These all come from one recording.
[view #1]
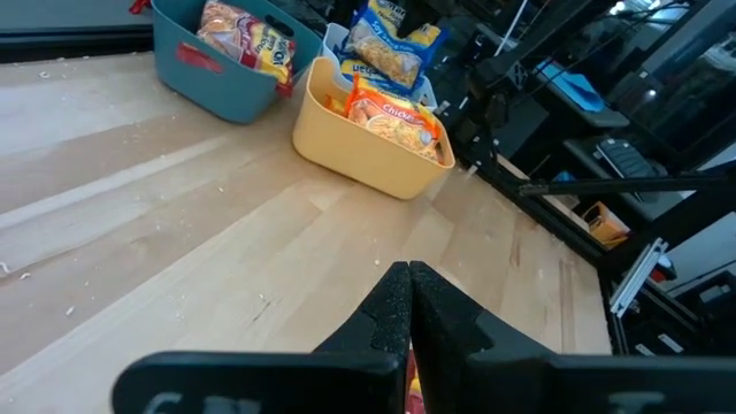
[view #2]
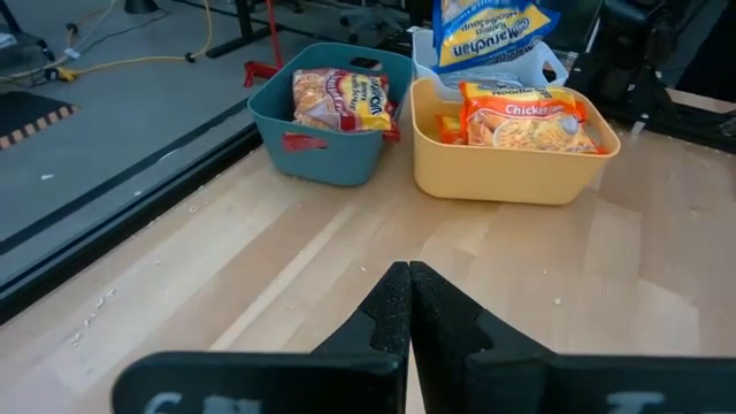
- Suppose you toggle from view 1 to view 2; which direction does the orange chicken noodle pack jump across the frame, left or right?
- Right.
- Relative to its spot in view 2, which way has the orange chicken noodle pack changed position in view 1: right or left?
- Left.
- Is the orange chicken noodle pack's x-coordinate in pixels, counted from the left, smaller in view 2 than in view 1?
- No.
